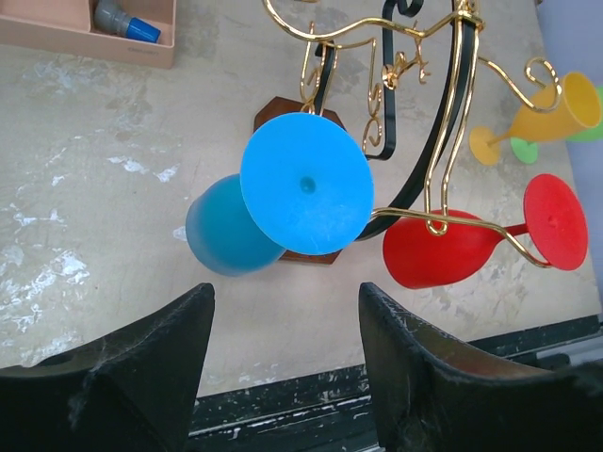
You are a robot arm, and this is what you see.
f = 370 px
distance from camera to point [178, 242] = 411mm
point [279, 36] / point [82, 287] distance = 410mm
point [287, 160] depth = 184mm
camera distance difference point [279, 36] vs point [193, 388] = 395mm
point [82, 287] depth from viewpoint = 366mm
